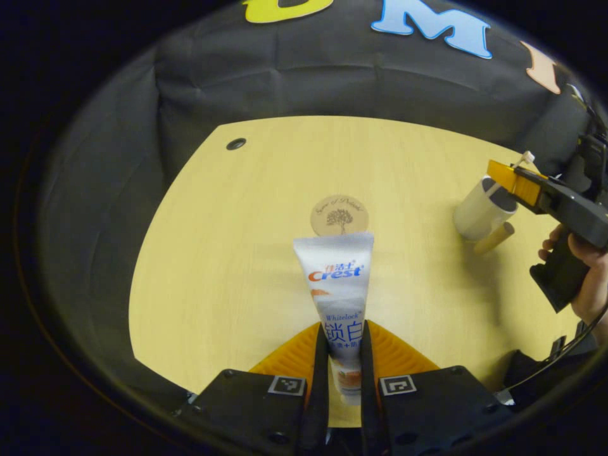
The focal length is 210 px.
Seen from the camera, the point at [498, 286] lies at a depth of 10 inches.
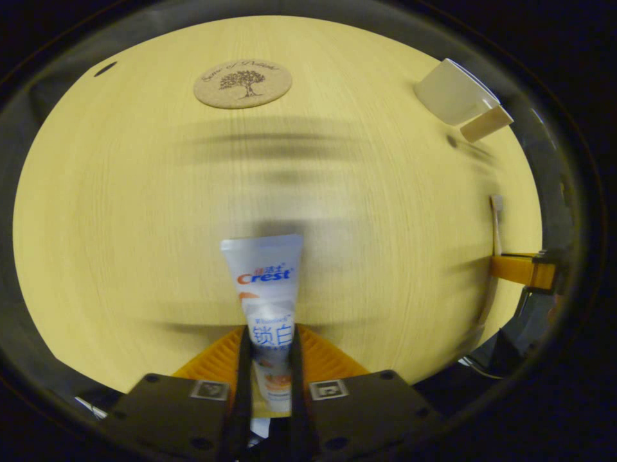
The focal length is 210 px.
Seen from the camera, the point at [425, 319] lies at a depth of 6 inches.
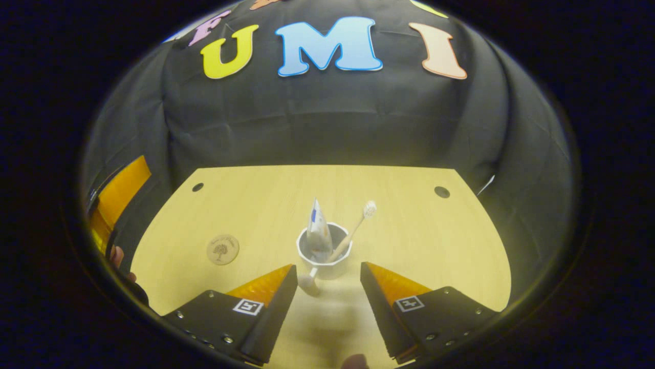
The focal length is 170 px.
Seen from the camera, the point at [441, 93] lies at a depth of 13 inches.
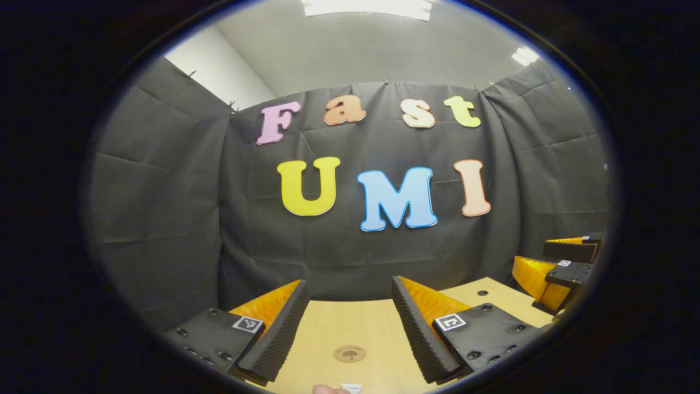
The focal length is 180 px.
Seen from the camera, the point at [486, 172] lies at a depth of 34 inches.
